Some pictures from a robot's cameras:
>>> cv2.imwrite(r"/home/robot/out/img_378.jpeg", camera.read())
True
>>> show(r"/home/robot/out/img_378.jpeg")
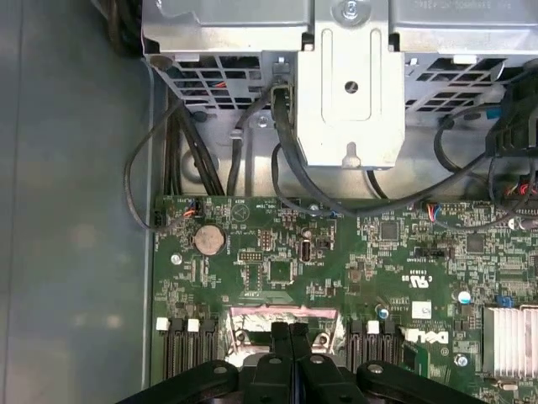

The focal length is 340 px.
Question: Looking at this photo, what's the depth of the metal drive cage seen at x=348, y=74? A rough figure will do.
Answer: 15 cm

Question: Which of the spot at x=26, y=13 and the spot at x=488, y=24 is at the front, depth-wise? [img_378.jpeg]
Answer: the spot at x=26, y=13

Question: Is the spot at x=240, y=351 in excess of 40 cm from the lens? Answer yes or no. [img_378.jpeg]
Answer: no

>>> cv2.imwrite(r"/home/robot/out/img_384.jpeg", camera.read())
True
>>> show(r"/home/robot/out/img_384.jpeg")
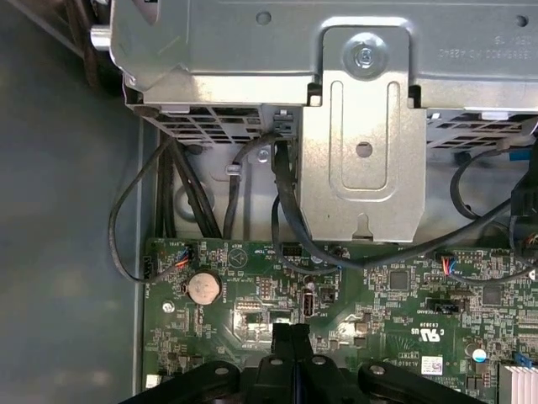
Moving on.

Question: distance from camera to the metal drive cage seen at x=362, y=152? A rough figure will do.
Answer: 13 cm

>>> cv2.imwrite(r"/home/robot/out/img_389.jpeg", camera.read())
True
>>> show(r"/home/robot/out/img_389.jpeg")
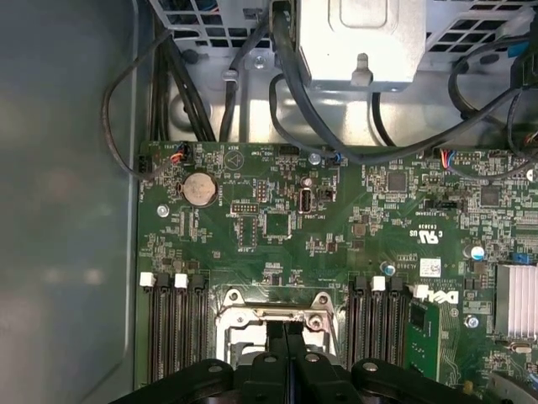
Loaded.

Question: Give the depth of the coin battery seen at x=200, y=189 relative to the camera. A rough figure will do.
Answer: 20 cm

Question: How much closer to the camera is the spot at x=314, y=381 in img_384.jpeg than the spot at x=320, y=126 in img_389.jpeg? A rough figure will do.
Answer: 6 cm

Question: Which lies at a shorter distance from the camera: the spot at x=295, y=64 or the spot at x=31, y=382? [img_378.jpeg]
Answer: the spot at x=31, y=382

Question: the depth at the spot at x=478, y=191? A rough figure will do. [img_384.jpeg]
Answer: 22 cm

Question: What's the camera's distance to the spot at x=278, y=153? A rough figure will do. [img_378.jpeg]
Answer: 25 cm

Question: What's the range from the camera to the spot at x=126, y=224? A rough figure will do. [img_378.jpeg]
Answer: 20 cm

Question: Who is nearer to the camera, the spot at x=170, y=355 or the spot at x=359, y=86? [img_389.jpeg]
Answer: the spot at x=359, y=86

